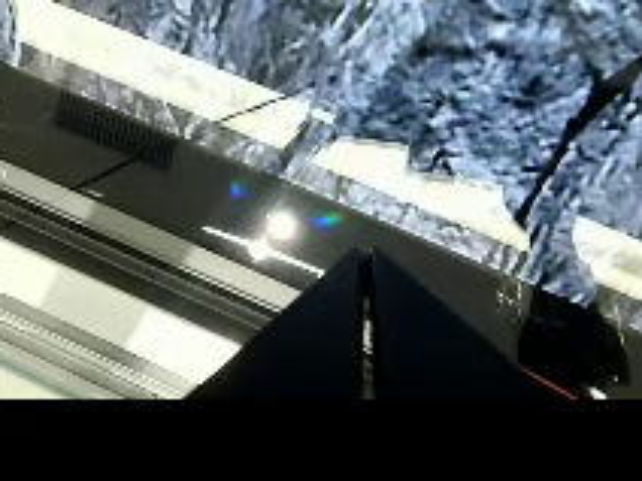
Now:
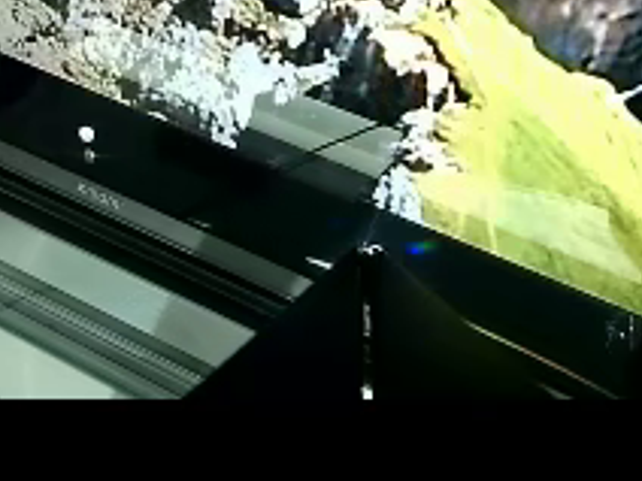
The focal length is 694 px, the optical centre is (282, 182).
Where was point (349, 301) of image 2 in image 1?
on the gripper
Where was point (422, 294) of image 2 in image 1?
on the gripper
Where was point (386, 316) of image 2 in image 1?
on the gripper
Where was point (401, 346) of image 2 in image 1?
on the gripper
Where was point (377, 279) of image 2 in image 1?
on the gripper
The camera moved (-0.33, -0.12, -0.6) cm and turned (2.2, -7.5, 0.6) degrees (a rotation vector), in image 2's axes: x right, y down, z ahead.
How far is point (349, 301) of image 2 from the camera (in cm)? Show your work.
Same point in image 1: it moves with the camera, so can't triangulate
Depth by eye ~ 13.2 cm
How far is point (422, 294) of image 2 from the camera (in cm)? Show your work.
Same point in image 1: it moves with the camera, so can't triangulate
Depth by eye ~ 13.6 cm
